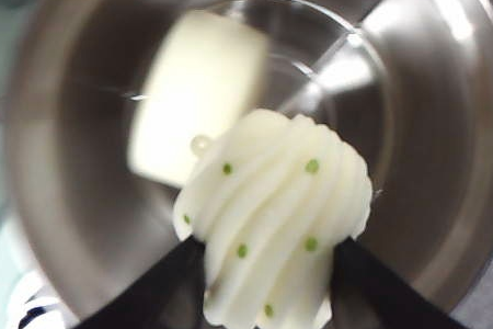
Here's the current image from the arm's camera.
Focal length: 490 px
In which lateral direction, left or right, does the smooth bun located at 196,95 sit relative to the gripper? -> For the smooth bun located at 196,95, it's left.
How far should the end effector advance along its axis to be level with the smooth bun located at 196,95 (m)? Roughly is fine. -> 0.05 metres from the fingertips.
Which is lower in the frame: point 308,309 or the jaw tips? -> Point 308,309 is lower in the frame.
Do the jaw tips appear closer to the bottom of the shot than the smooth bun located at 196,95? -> Yes.
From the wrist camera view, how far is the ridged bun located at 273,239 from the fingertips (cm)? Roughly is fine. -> Estimated at 2 centimetres.
